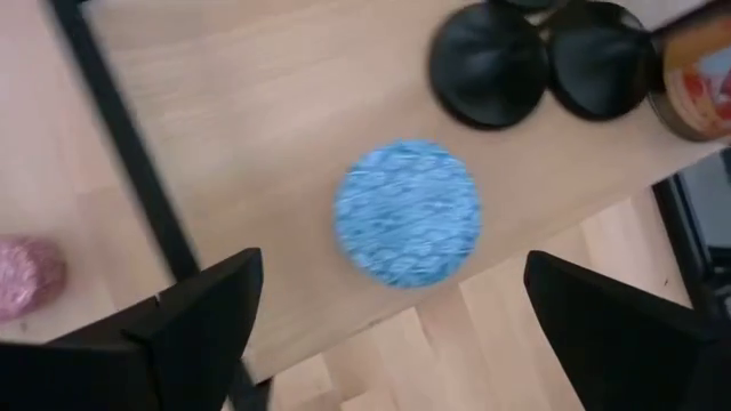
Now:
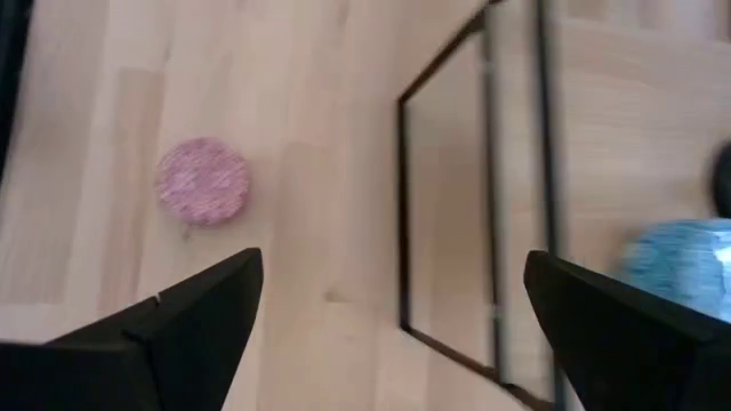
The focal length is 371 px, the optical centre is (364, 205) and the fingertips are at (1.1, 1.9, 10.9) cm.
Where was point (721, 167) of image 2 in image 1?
[434, 54]
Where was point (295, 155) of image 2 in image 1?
[91, 208]
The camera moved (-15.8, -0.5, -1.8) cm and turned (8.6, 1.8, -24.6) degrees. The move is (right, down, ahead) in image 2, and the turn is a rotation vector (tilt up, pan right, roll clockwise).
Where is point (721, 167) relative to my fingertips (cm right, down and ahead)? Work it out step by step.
Same point in image 1: (434, 54)
Lens distortion: small
Corrected for the turn = (434, 54) rotated by (-8.6, -1.8, 24.6) degrees = (462, 152)
Disparity in x = 462 - 721 = -259 px
Pixels from centre = 462 - 364 = 98 px
Depth = (focal length × move right - pixels from centre × move ahead) / disparity = (371 × (-15.8) - 98 × (-1.8)) / (-259) = (-5861.8 - (-176.4)) / (-259) = -5685.4 / (-259) = 22.0 cm
Right of the camera ≈ 21.4 cm
Down from the camera ≈ -2.3 cm
From the fingertips = (right, down, depth) - fingertips = (21.4, -2.3, 22.0) - (1.1, 1.9, 10.9) = (20.3, -4.2, 11.1) cm
Between the fingers? no
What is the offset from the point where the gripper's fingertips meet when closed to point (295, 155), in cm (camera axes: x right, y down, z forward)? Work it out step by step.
Same point in image 1: (91, 208)
Lens distortion: small
Corrected for the turn = (91, 208) rotated by (-8.6, -1.8, 24.6) degrees = (88, 144)
Disparity in x = 88 - 295 = -207 px
Pixels from centre = 88 - 364 = -276 px
Depth = (focal length × move right - pixels from centre × move ahead) / disparity = (371 × (-15.8) - (-276) × (-1.8)) / (-207) = (-5861.8 - 496.8) / (-207) = -6358.6 / (-207) = 30.7 cm
Right of the camera = (x - centre x) × depth / focal length = (295 - 364) × 30.7 / 371 = -5.7 cm
Down from the camera = (y - centre y) × depth / focal length = (155 - 205) × 30.7 / 371 = -4.1 cm
From the fingertips = (right, down, depth) - fingertips = (-5.7, -4.1, 30.7) - (1.1, 1.9, 10.9) = (-6.8, -6.0, 19.8) cm
Between the fingers? no
